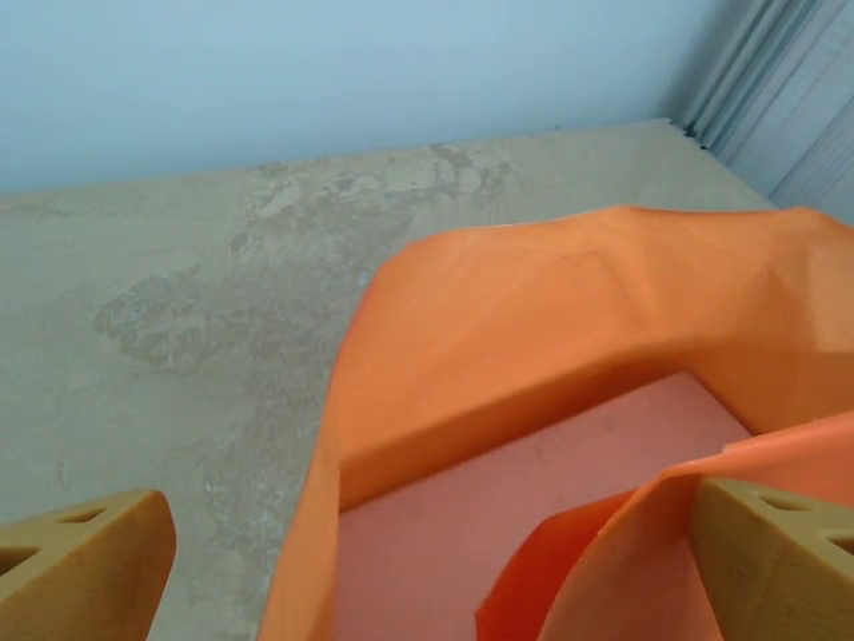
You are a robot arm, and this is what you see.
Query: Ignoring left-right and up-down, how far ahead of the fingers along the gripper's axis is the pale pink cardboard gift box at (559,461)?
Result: 53mm from the fingertips.
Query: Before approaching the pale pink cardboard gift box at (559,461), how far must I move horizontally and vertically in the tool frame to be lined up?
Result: Move the gripper 41mm right and 36mm down.
